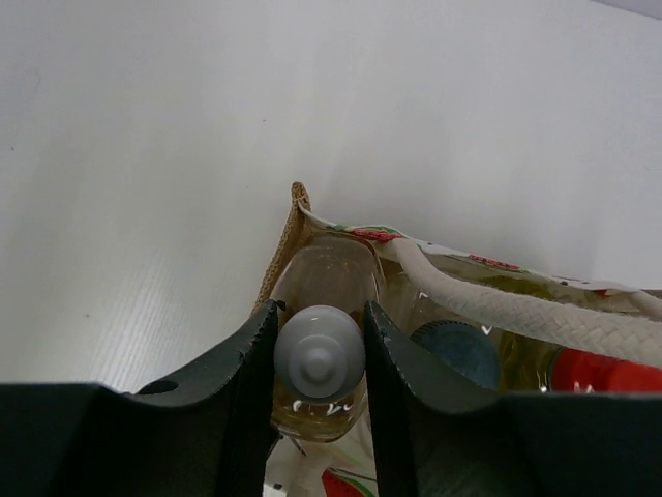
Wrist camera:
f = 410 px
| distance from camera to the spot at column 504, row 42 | 358mm |
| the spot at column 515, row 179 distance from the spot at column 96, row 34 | 385mm |
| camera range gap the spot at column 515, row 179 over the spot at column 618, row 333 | 262mm |
